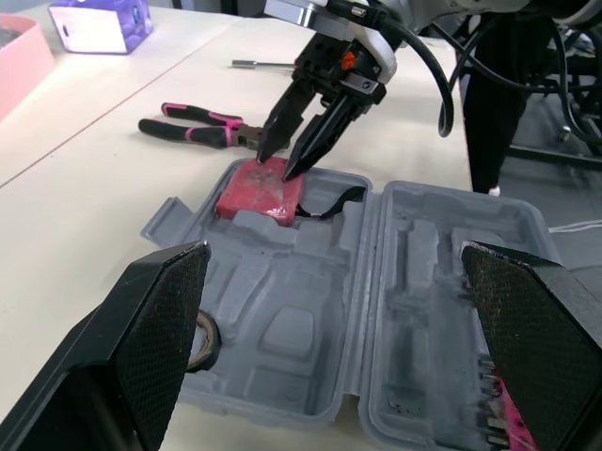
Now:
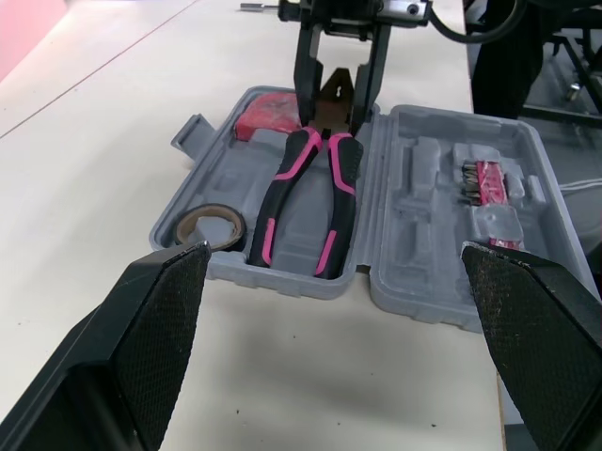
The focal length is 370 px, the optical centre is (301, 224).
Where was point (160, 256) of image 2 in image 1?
on the gripper
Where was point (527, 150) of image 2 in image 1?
[531, 235]
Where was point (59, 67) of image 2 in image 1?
[39, 129]
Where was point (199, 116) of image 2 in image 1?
[176, 200]
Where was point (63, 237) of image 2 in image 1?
[10, 346]
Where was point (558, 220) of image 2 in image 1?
hidden
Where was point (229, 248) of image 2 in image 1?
[196, 367]
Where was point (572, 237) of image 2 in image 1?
hidden
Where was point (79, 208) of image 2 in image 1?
[35, 306]
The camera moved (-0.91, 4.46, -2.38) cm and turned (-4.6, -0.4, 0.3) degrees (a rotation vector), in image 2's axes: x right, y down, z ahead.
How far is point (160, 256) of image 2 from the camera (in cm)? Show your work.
Same point in image 1: it moves with the camera, so can't triangulate
Depth ~ 8.2 cm
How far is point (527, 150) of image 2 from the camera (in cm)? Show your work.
Same point in image 1: (531, 235)
Lens distortion: small
Without the rotation = (531, 235) rotated by (4.6, 0.4, -0.3) degrees = (535, 204)
Disparity in y = 204 - 150 = 54 px
Pixels from centre = 204 - 224 = -20 px
Depth = (focal length * move down - pixels from centre * move ahead) / disparity = (370 * 4.46 - (-20) * (-2.38)) / 54 = (1650.2 - 47.6) / 54 = 1602.6 / 54 = 29.7 cm
